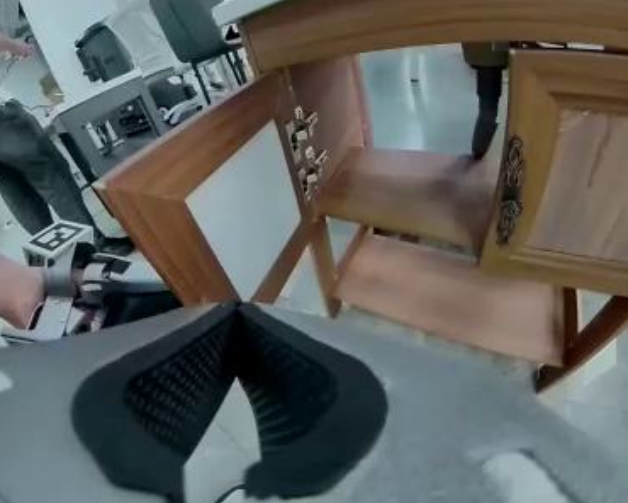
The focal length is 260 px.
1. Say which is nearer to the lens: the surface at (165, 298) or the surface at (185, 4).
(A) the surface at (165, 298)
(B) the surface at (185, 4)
A
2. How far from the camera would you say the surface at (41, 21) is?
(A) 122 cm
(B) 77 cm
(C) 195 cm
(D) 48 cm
B
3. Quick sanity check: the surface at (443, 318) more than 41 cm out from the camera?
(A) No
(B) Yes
B
